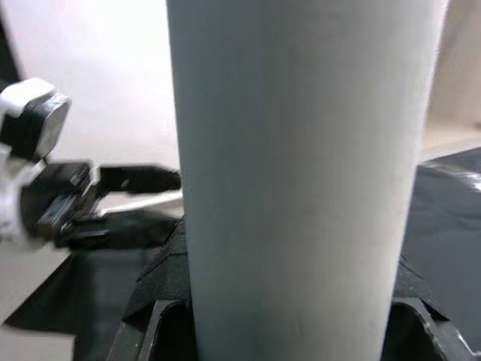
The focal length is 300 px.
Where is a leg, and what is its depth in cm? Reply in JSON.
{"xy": [301, 173], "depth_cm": 4.7}
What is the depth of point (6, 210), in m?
0.211
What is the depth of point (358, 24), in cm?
4.1
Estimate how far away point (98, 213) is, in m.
0.226
